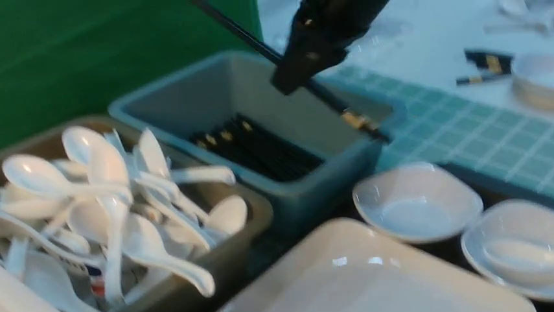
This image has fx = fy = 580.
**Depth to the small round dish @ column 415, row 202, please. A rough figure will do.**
66 centimeters

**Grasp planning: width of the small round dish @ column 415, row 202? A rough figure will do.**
13 centimeters

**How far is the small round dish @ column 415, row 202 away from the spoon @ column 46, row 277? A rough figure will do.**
39 centimeters

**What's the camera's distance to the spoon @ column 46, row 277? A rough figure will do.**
49 centimeters

